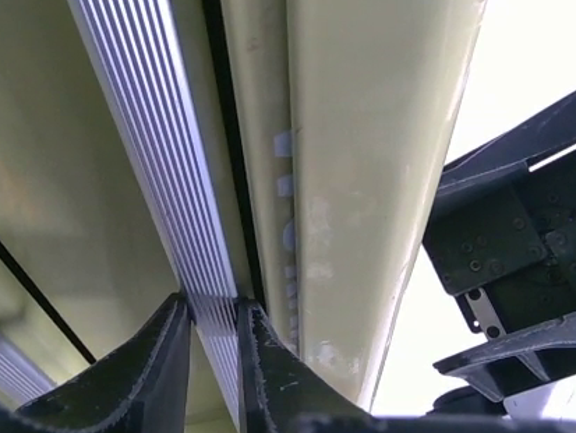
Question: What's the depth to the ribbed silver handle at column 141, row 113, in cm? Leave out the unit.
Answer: 9.4

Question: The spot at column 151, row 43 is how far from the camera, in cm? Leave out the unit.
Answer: 8.5

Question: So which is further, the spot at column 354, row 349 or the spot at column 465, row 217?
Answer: spot at column 465, row 217

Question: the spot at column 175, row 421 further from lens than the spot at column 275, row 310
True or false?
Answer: False

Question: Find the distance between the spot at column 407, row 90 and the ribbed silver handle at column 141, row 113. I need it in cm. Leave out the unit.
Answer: 4.5

